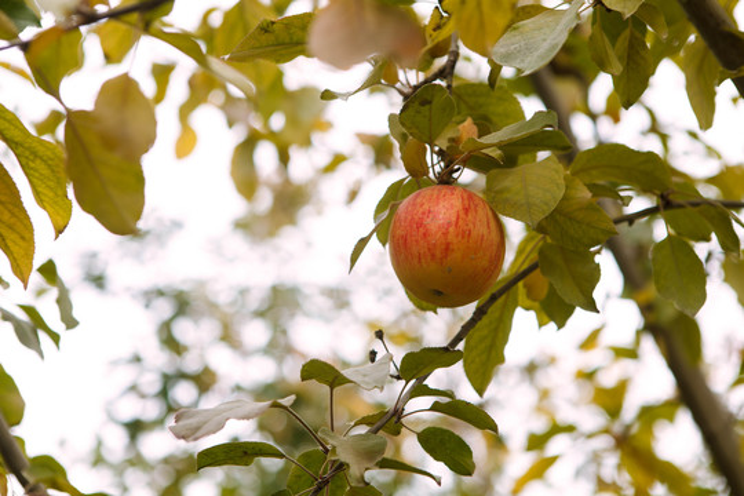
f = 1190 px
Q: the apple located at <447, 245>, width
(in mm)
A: 72 mm
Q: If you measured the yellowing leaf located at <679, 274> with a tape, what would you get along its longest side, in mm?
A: 51 mm
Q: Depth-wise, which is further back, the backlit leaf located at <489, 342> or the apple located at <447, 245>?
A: The backlit leaf
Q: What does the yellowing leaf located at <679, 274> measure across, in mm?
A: 32 mm
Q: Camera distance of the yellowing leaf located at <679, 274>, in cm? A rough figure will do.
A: 76 cm
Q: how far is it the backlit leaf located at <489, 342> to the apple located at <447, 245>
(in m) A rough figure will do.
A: 0.14 m
